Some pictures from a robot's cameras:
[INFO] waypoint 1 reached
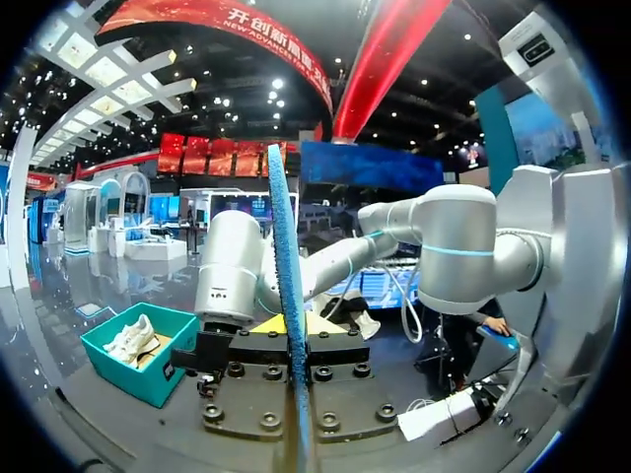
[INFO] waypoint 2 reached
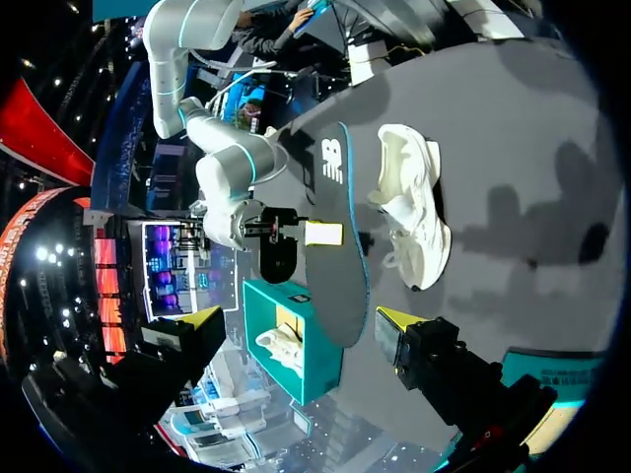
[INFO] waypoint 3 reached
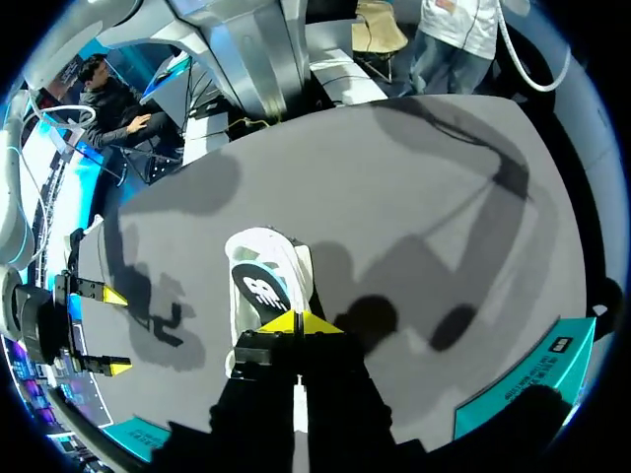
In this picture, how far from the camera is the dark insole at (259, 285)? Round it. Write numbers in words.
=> Twenty-one centimetres.
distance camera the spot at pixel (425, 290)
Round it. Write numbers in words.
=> Twenty-six centimetres.
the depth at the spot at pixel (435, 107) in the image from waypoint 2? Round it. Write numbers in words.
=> Thirty-one centimetres.
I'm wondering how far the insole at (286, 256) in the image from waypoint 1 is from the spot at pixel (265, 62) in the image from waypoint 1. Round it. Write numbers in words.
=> Five hundred centimetres.
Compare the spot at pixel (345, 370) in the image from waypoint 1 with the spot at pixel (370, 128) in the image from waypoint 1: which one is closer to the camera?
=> The spot at pixel (345, 370) in the image from waypoint 1.
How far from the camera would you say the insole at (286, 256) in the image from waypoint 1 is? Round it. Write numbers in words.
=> Nine centimetres.
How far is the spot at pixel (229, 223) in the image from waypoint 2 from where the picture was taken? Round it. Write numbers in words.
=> Thirty-four centimetres.
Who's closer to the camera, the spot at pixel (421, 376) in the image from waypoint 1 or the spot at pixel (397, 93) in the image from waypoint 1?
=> The spot at pixel (421, 376) in the image from waypoint 1.
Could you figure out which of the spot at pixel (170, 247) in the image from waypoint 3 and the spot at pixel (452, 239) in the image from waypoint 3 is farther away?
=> The spot at pixel (170, 247) in the image from waypoint 3.
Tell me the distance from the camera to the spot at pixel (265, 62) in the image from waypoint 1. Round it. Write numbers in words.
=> Three hundred twenty-eight centimetres.
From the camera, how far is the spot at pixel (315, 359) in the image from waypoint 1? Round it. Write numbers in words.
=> Seven centimetres.
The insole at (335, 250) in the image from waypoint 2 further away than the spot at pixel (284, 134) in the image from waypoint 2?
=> No.
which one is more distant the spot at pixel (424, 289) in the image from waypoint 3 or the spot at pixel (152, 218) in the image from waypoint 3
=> The spot at pixel (152, 218) in the image from waypoint 3.
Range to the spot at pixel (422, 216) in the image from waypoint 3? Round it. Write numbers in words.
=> Twenty-nine centimetres.
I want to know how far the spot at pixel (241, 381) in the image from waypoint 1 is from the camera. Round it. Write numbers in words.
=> Six centimetres.
